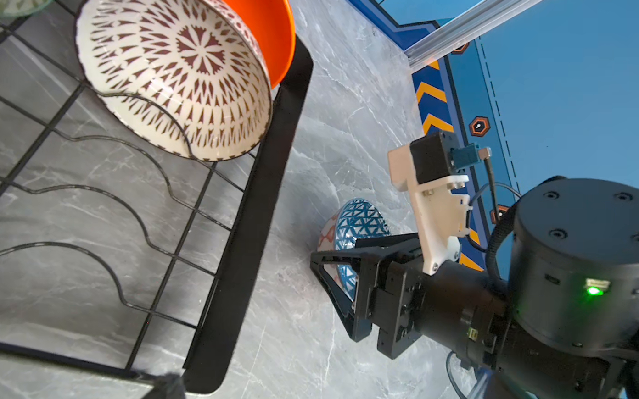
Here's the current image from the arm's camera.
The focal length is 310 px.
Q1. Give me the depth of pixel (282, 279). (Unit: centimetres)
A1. It's roughly 30.9 centimetres from the lens.

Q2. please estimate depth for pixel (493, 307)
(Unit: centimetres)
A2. 18.2 centimetres or so.

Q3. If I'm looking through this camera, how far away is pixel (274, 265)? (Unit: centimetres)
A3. That's 30.6 centimetres.

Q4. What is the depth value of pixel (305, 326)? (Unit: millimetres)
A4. The depth is 316 millimetres.

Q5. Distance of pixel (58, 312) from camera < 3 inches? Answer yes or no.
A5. No

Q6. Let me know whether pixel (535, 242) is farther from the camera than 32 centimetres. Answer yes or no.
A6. No

